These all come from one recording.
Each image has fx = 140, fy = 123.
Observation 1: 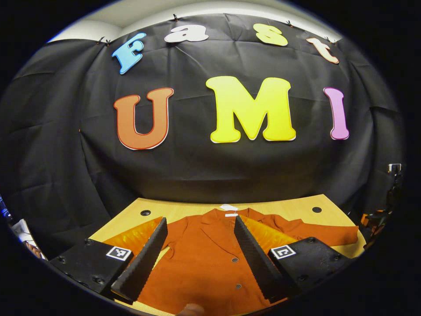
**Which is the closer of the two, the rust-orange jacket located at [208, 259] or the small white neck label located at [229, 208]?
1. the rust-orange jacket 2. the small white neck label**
1

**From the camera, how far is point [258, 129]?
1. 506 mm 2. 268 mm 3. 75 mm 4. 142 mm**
1

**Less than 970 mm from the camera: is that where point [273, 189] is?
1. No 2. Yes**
2

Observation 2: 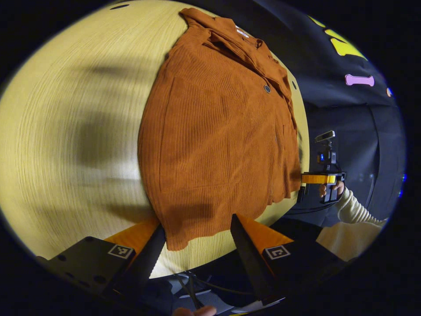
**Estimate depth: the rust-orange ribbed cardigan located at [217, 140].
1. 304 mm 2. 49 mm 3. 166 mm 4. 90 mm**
3

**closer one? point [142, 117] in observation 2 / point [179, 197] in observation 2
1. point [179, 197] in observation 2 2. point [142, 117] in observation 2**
2

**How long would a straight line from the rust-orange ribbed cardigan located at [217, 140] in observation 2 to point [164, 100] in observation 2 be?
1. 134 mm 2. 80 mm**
2

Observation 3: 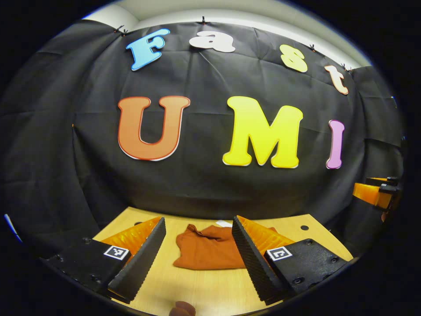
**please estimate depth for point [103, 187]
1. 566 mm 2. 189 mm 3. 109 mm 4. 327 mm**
1

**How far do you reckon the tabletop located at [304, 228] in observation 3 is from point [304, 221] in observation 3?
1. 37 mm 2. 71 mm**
2

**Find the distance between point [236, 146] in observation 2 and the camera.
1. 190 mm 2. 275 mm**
1

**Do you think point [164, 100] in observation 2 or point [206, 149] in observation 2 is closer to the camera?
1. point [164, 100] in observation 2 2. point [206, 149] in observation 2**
1

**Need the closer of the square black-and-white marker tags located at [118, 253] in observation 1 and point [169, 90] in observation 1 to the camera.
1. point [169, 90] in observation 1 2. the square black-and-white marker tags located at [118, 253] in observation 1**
2

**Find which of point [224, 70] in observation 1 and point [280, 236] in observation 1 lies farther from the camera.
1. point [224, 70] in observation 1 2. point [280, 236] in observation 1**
1

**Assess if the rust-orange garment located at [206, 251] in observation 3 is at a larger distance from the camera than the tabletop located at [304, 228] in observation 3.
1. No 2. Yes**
1

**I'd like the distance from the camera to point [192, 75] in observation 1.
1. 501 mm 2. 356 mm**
1

